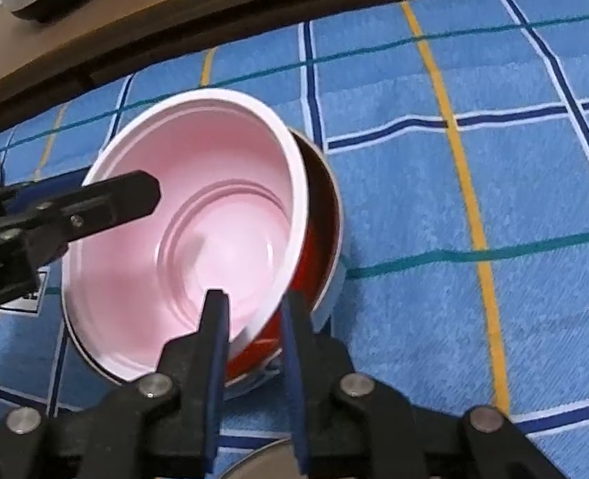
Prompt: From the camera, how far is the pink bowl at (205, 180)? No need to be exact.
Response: about 19 cm

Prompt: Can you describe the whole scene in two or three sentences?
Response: A pink bowl is tilted inside another round container with a red interior, on a blue cloth patterned with yellow, green, white and dark blue lines. Black gripper parts reach in from the left and the bottom of the view. A brown surface runs along the top left.

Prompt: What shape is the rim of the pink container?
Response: Round

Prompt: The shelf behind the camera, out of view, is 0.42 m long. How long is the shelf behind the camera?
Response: 0.42 m

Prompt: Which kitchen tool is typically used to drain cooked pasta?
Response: A colander

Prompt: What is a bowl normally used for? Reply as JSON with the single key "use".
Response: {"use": "holding food"}

